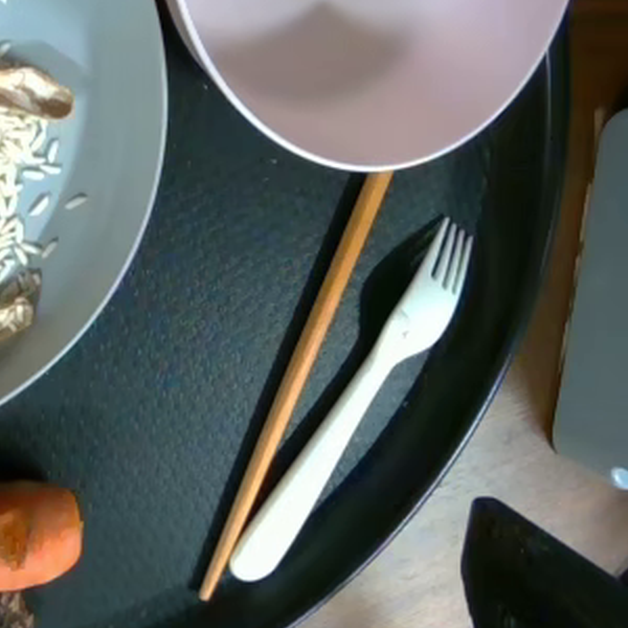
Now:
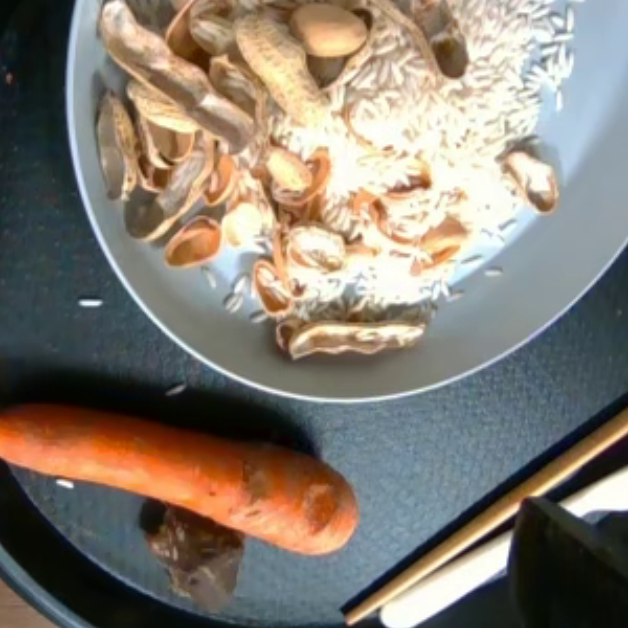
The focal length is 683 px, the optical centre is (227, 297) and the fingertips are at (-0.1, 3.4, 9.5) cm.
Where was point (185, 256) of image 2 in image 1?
out of view
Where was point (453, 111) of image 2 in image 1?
out of view
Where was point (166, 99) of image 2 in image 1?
out of view
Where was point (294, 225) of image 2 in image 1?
out of view
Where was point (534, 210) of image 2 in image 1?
[58, 118]
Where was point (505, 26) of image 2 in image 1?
out of view
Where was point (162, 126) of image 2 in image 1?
out of view
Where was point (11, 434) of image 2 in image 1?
out of view
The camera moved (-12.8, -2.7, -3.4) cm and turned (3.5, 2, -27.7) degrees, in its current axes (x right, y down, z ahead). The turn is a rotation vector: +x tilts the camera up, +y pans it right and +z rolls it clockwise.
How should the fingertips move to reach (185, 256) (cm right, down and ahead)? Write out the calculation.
Same point in image 1: out of view, so can't triangulate
Depth ≈ 19.9 cm
Right of the camera = (x − centre x) × depth / focal length = (185 − 227) × 19.9 / 683 = -1.2 cm
Down from the camera = (y − centre y) × depth / focal length = (256 − 297) × 19.9 / 683 = -1.2 cm
From the fingertips = (right, down, depth) − fingertips = (-1.2, -1.2, 19.9) − (-0.1, 3.4, 9.5) = (-1.1, -4.6, 10.4) cm
Between the fingers? no
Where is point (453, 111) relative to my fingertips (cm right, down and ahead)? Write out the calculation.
Same point in image 1: out of view, so can't triangulate
Depth ≈ 18.4 cm
Right of the camera = (x − centre x) × depth / focal length = (453 − 227) × 18.4 / 683 = 6.1 cm
Down from the camera = (y − centre y) × depth / focal length = (111 − 297) × 18.4 / 683 = -5.0 cm
From the fingertips = (right, down, depth) − fingertips = (6.1, -5.0, 18.4) − (-0.1, 3.4, 9.5) = (6.2, -8.4, 8.9) cm
Between the fingers? no
